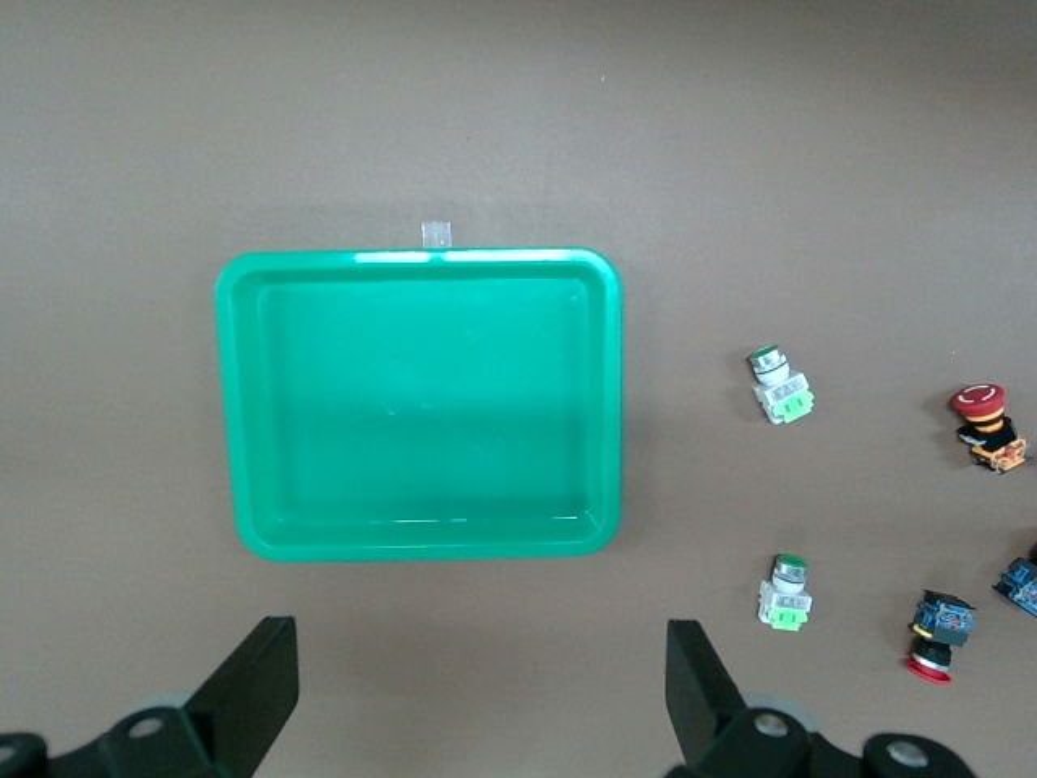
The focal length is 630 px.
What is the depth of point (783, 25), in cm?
51.2
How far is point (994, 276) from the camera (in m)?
0.550
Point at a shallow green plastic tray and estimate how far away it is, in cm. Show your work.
Location: (423, 397)
Endpoints: (226, 408), (619, 401)
Span in the image = √((619 - 226)² + (408 - 401)²) = 393 px
True span ≈ 32.9 cm
Distance = focal length · true span / span in the image = 630 · 32.9 / 393 = 52.7 cm
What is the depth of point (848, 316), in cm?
55.3
